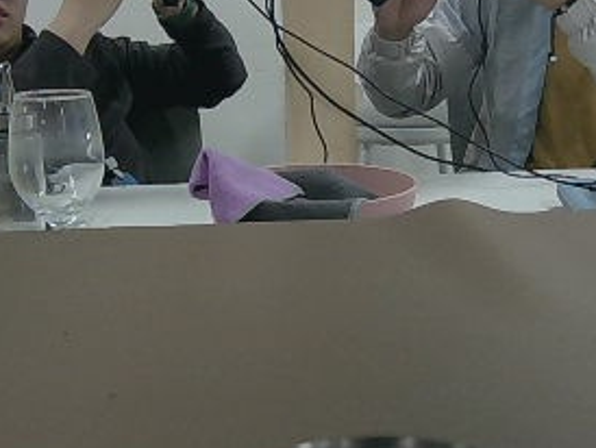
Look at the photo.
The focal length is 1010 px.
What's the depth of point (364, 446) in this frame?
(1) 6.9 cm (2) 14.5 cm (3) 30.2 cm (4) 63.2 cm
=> (2)
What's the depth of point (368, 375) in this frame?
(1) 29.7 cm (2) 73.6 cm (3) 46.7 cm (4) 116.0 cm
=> (3)
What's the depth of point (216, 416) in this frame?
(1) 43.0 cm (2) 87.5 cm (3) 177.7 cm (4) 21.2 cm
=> (1)
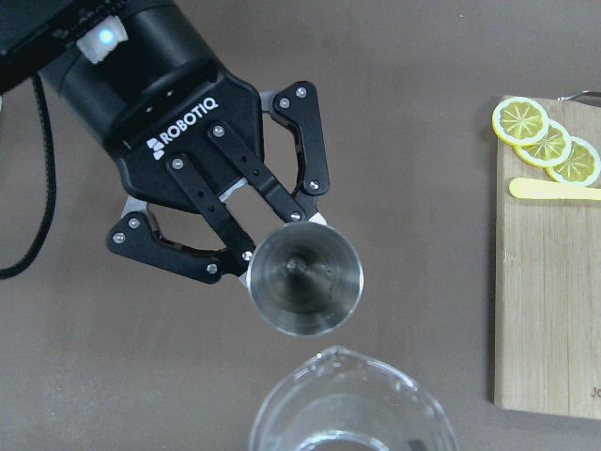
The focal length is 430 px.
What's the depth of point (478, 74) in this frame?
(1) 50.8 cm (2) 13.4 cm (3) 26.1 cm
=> (1)
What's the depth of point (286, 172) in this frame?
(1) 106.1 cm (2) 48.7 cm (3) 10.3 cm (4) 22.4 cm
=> (2)
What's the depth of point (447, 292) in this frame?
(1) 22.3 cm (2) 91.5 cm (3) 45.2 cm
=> (3)
